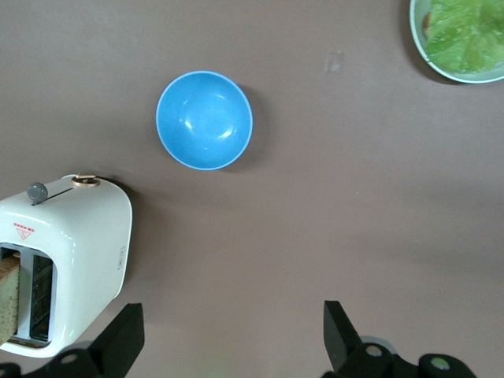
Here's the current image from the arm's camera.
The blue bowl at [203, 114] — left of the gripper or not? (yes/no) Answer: Yes.
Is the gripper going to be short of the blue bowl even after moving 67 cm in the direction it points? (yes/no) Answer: No.
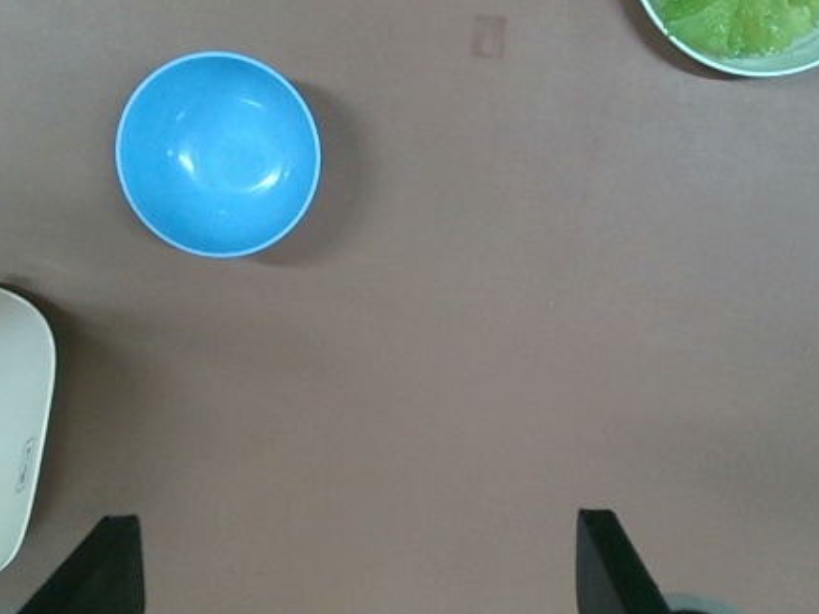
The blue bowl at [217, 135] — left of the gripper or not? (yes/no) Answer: Yes.
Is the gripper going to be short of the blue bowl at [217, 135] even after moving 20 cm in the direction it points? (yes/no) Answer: Yes.
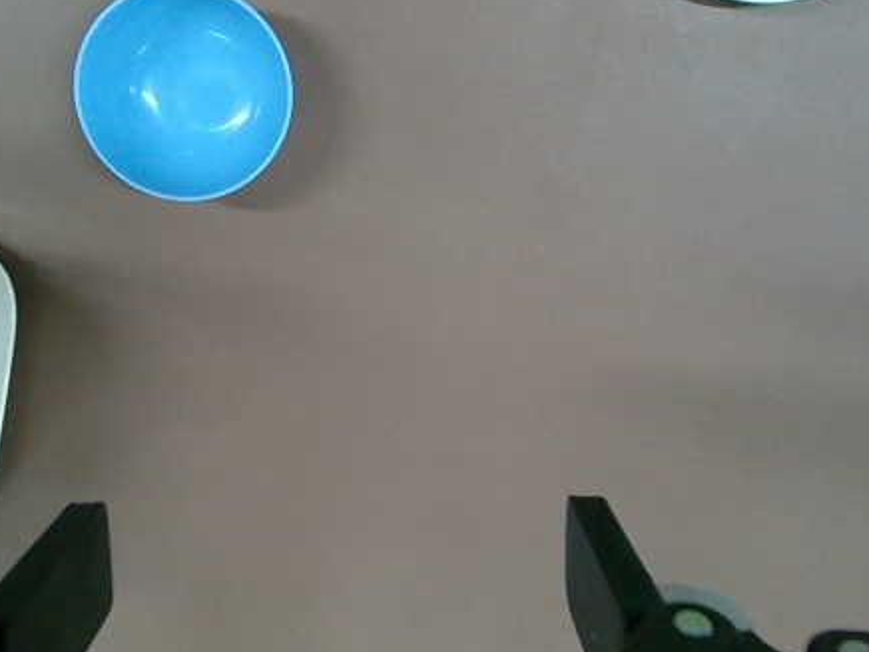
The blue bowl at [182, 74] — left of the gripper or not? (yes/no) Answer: Yes.
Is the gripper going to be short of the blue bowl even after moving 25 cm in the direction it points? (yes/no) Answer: Yes.
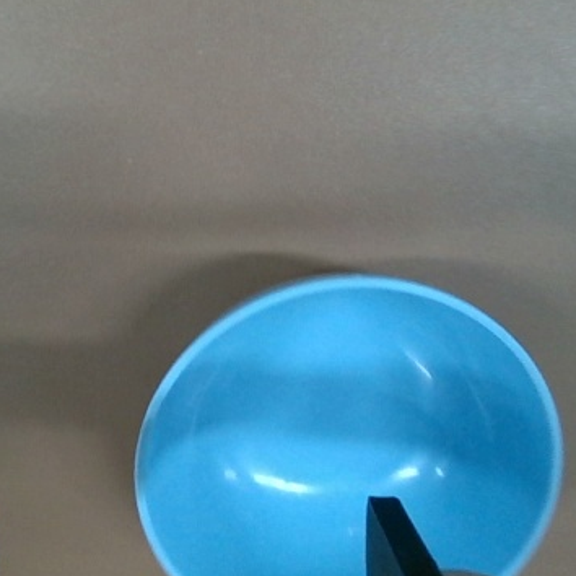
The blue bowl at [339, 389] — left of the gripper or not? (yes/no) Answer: No.
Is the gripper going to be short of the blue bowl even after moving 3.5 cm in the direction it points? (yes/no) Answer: Yes.
